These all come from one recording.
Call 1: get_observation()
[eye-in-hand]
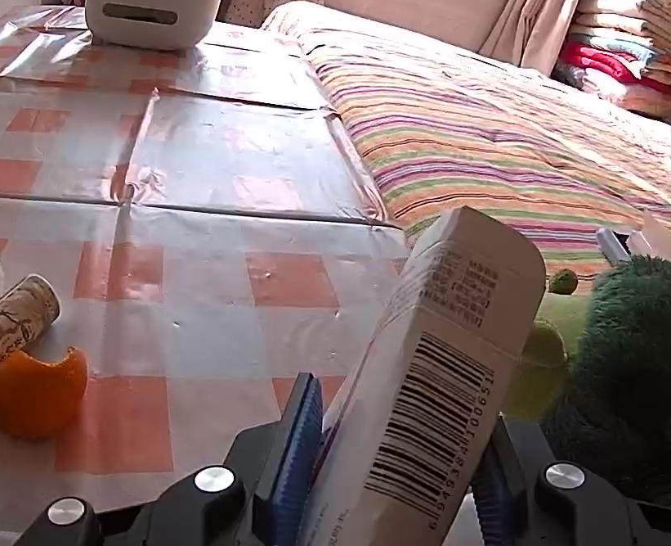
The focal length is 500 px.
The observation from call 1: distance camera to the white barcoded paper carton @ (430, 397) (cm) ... 8.7
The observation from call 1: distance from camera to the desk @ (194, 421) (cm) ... 22.9
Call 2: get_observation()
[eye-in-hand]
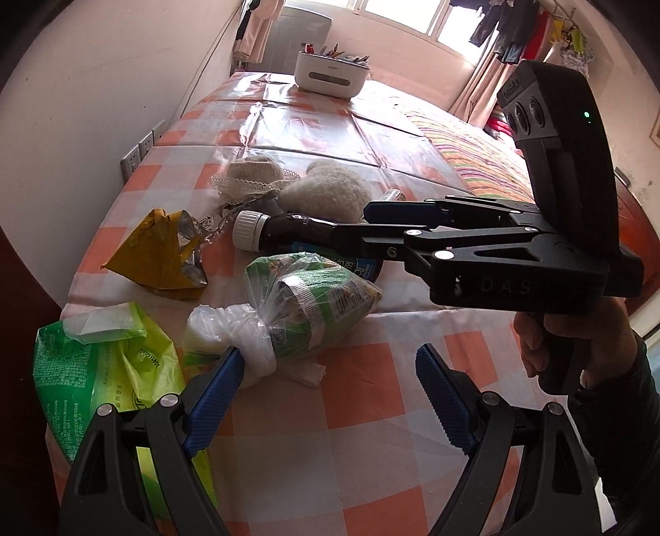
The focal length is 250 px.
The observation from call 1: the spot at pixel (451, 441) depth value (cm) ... 8.5
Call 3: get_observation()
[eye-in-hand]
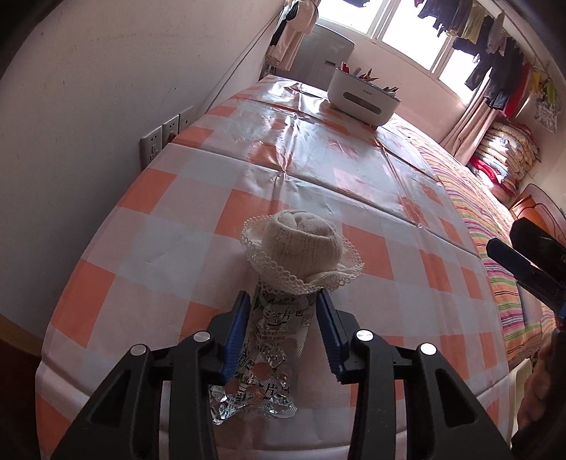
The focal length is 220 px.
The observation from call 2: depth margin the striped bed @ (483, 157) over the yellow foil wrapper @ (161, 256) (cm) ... 53.6
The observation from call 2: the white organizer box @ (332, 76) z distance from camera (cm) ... 51.3
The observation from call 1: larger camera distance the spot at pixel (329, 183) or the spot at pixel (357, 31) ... spot at pixel (357, 31)
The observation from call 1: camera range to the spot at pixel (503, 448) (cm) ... 8.6
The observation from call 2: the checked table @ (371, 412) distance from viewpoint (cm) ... 15.0
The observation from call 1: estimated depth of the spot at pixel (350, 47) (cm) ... 97.7
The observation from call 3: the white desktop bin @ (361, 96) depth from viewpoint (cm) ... 45.6
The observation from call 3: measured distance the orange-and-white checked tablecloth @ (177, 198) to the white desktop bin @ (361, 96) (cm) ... 54.0
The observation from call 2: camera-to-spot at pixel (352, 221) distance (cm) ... 21.6
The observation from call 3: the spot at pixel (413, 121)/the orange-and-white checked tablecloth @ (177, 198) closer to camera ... orange-and-white checked tablecloth @ (177, 198)
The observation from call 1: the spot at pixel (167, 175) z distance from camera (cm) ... 39.5
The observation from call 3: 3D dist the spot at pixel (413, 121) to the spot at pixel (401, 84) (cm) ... 49.2
